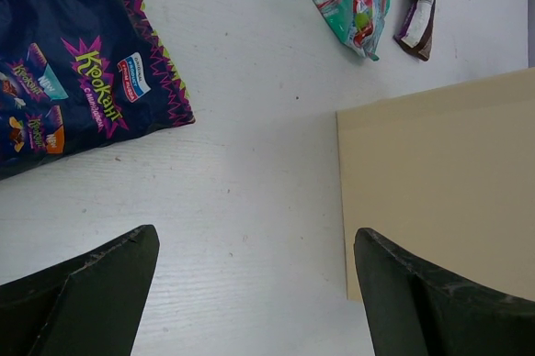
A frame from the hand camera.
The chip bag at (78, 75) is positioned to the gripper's left.
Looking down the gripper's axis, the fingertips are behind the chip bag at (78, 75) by 10.3 centimetres.
